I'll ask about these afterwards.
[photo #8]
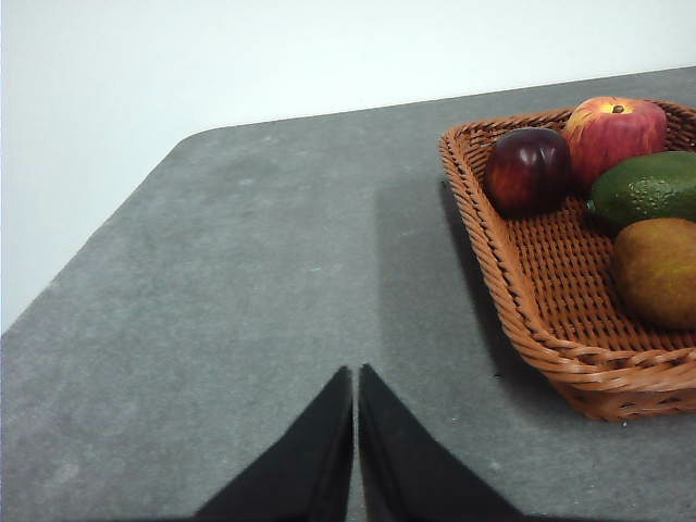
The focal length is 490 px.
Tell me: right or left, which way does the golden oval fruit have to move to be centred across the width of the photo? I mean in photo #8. Left.
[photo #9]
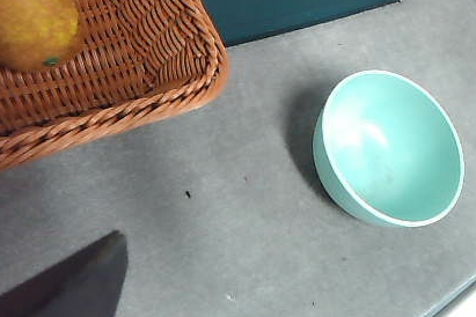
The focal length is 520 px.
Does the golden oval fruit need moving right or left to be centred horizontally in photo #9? Right.
